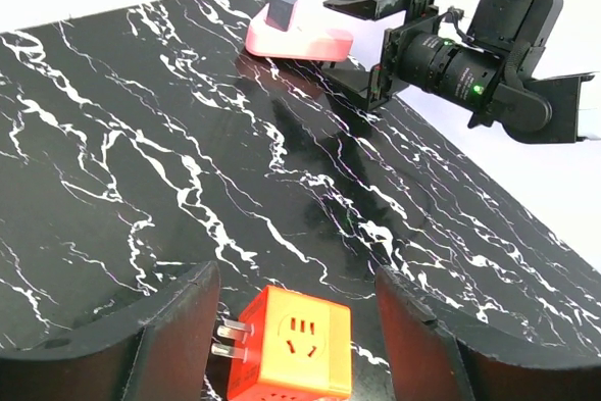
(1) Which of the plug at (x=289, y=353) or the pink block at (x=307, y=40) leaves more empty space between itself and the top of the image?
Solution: The plug
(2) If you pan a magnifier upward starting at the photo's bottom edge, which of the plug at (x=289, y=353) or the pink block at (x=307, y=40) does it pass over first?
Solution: The plug
